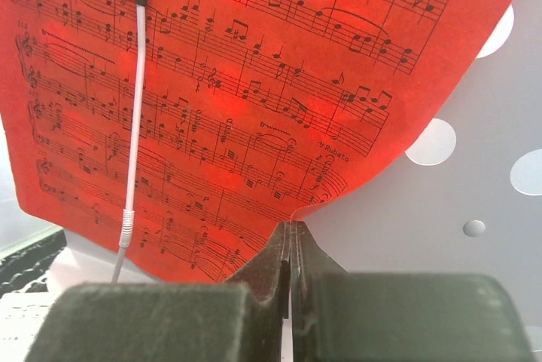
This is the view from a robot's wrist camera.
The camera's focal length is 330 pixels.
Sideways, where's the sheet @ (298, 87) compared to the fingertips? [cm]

0.9 to the right

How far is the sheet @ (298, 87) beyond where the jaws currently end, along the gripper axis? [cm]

2.6

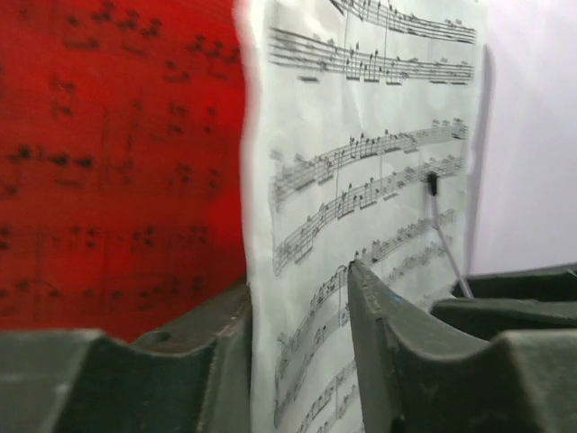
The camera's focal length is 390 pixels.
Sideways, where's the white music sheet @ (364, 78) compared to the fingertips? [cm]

2.2 to the right

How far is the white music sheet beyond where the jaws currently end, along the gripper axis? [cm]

6.1

